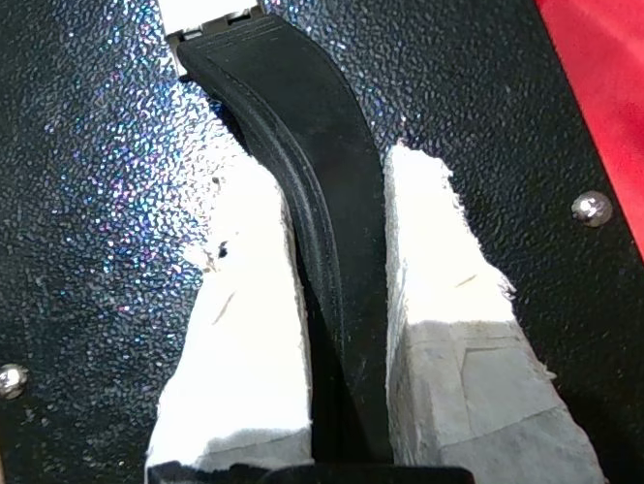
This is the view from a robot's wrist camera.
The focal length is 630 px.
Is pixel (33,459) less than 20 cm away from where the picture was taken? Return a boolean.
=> true
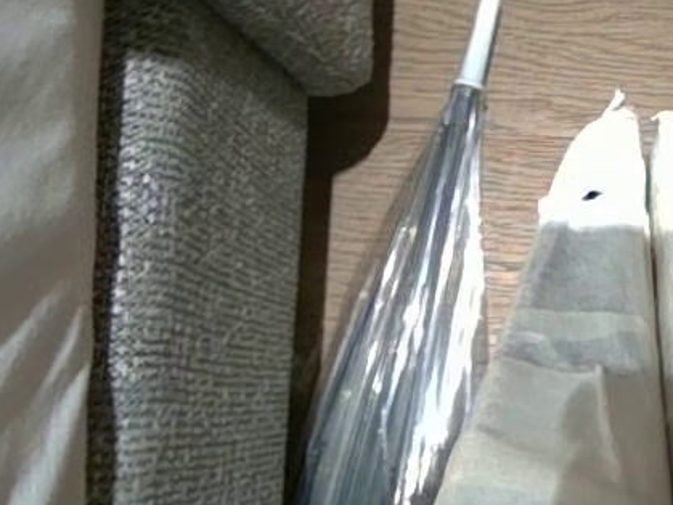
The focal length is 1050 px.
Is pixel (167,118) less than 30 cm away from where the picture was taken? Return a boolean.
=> false
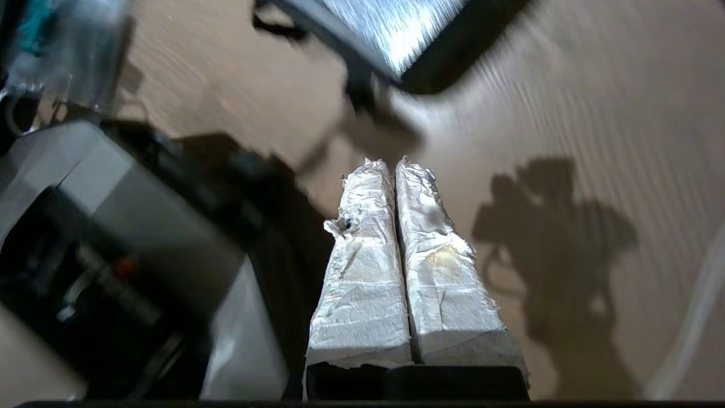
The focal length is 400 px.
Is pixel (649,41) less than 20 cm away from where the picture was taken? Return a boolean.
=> false
